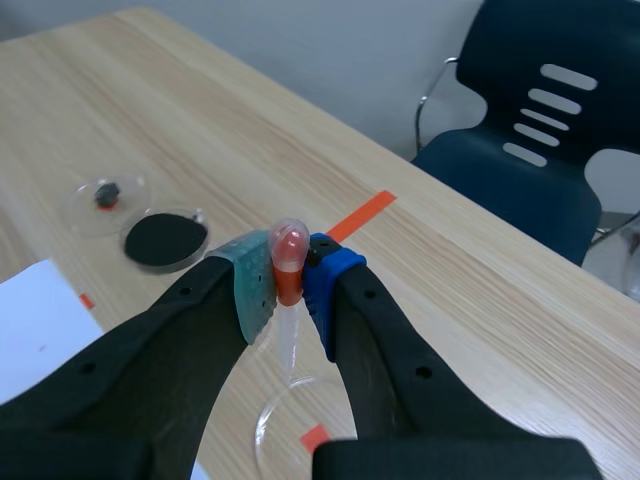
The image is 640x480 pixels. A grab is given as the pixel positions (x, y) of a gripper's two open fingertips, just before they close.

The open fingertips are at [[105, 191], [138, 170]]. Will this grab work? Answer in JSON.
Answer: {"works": false, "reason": "finger_hits_object"}

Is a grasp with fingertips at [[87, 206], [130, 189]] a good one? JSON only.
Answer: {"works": true}

